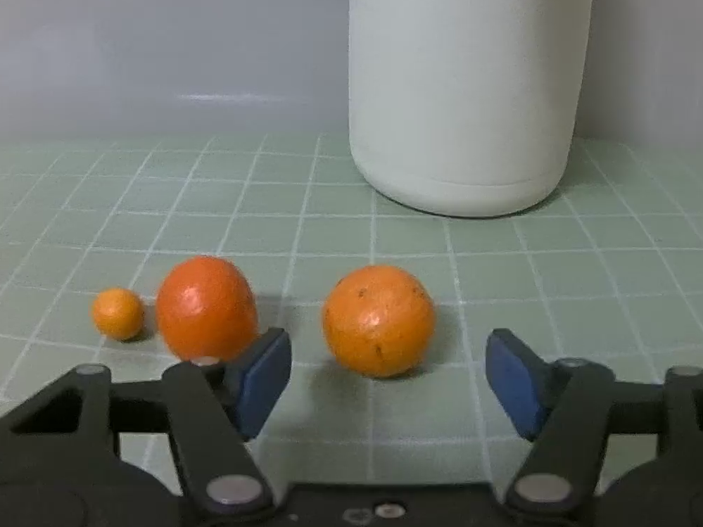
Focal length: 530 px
Query: To grasp the paler tangerine at (379, 319), what opening width is needed?
Result: 3.7 centimetres.
Query: Given the green grid mat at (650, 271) and the paler tangerine at (379, 319), return the one closer to the camera.
Result: The paler tangerine.
Query: Say which is nearer to the lens: the tall white jug or the deep orange tangerine at (207, 307).
Result: The deep orange tangerine.
